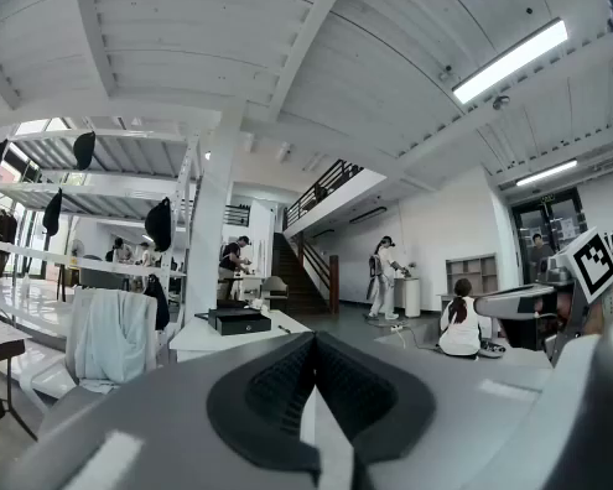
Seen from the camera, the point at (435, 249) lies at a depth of 3.1 metres.
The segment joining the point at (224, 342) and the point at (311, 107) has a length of 2.3 metres.
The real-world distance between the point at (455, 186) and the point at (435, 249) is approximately 1.3 metres.
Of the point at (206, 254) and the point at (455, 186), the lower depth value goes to the point at (206, 254).
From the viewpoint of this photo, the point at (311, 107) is 1.8 metres away.
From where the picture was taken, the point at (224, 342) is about 0.6 metres away.
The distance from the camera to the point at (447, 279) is 2.8 metres.
